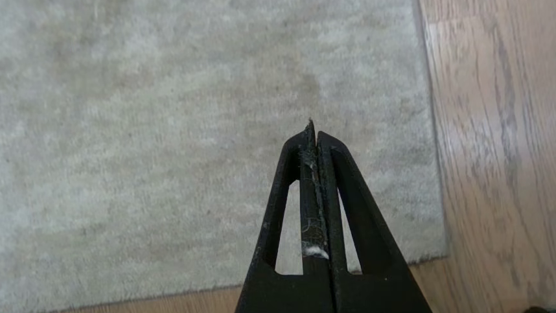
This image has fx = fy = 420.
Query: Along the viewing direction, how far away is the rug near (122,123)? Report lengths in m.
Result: 0.614 m.
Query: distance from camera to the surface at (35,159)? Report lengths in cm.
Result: 62.0 cm.
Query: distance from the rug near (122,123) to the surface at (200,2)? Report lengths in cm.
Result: 21.0 cm.
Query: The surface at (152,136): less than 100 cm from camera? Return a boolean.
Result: True
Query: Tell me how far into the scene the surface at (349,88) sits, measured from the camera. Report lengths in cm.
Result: 59.9 cm.
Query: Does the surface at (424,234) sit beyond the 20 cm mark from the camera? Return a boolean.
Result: True
